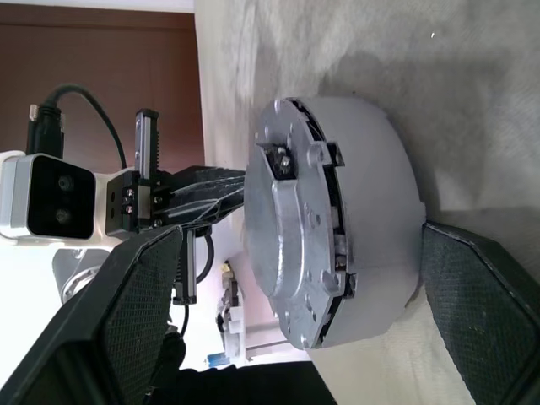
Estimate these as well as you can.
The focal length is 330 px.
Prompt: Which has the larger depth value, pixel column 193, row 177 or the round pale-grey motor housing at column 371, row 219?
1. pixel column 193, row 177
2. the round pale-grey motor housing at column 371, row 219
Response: 1

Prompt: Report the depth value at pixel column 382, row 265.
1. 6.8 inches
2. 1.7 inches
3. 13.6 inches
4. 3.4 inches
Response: 4

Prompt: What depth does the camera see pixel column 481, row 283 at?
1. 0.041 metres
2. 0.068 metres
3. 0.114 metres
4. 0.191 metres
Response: 2

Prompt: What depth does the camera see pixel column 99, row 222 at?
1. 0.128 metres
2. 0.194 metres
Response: 2

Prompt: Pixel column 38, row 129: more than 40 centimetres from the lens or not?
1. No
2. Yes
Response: 1

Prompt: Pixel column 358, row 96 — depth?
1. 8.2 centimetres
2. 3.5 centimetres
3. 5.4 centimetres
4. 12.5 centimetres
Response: 4

